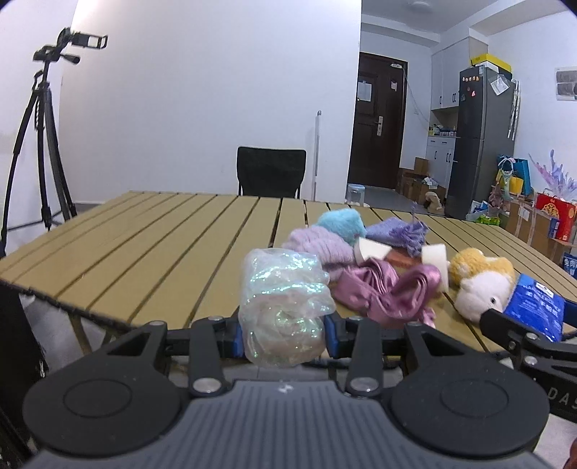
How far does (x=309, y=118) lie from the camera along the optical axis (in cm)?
171.2

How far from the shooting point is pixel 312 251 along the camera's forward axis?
296 millimetres

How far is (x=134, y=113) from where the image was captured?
1.689 metres

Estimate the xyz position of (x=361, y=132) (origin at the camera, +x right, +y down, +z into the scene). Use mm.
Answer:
(1141, -1681, 3822)

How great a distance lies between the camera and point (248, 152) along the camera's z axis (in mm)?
1362

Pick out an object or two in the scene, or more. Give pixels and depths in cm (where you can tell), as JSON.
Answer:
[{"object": "tripod", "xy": [43, 144]}, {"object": "black chair", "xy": [271, 177], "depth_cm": 138.6}, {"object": "wooden slat table", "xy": [144, 245], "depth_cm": 38.6}, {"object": "tissue pack", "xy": [533, 310]}, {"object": "crumpled iridescent plastic wrapper", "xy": [283, 307], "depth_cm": 11.6}]

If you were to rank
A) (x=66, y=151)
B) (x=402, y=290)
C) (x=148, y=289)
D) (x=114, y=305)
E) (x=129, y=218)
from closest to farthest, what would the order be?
(x=402, y=290) → (x=114, y=305) → (x=148, y=289) → (x=129, y=218) → (x=66, y=151)

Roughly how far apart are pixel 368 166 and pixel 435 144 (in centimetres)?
117.0

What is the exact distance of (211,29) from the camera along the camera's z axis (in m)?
1.460

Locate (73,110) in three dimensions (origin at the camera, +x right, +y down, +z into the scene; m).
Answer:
(-1.944, -1.188, 1.643)

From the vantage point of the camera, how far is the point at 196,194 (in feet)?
2.365

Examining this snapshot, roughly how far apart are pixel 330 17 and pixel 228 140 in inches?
47.18

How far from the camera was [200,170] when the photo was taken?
1.851 metres

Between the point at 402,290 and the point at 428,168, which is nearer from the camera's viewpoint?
the point at 402,290

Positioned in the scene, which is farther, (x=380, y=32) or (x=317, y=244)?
(x=380, y=32)

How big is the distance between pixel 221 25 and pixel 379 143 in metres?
3.083

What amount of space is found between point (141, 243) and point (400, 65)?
15.007ft

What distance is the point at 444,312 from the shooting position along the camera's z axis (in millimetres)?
274
